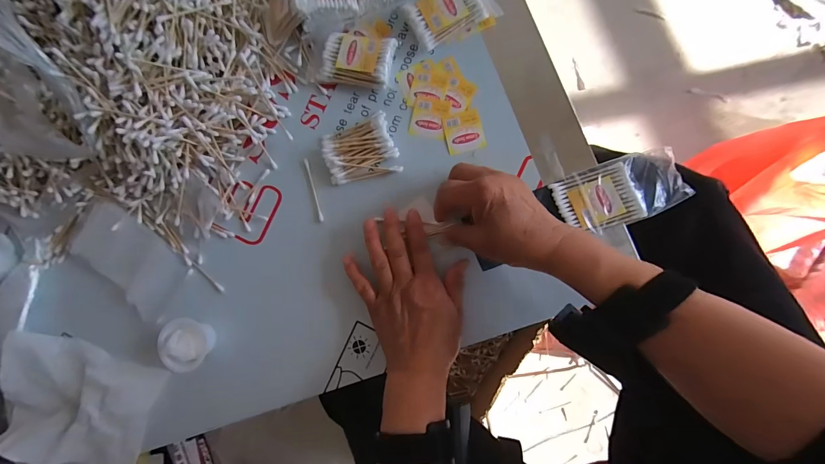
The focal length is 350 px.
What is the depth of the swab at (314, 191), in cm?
38.7
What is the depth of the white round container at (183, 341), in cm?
37.4
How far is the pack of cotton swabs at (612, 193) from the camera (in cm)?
34.4
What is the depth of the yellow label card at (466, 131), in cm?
37.2
